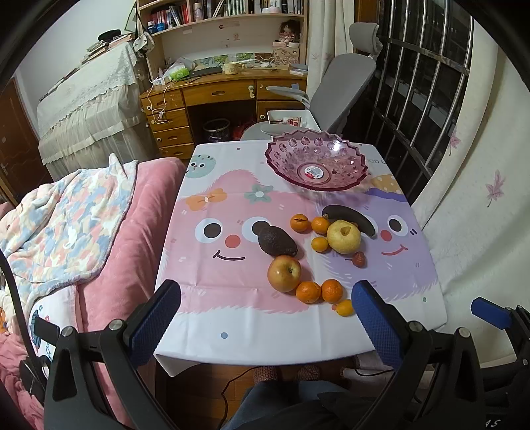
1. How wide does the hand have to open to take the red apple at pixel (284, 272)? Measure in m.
0.060 meters.
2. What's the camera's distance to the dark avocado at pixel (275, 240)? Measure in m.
0.383 meters.
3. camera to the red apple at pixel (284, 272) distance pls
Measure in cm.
34.1 centimeters.
